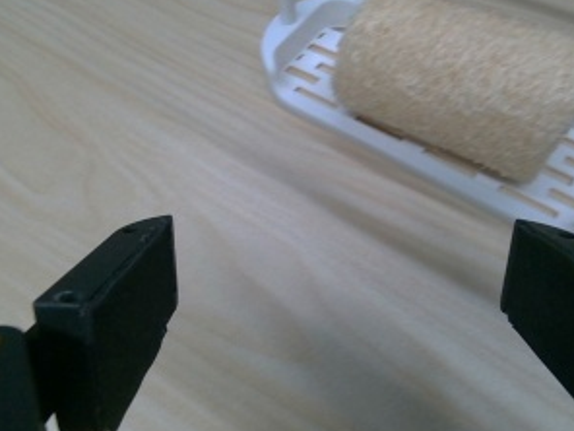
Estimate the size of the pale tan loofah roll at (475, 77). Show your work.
Real size: about 7.7 cm
Edge pixels: (350, 25), (572, 118)
Apparent size = sqrt((572 - 350)^2 + (118 - 25)^2) = 241 px
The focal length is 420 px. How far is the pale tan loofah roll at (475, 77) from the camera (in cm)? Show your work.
Depth = focal length * real size / apparent size = 420 * 7.7 / 241 = 13.4 cm
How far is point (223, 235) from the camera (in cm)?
15.8
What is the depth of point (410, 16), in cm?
14.1
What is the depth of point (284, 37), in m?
0.186
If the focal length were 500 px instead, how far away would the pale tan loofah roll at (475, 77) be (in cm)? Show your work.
Depth = focal length * real size / apparent size = 500 * 7.7 / 241 = 16.0 cm
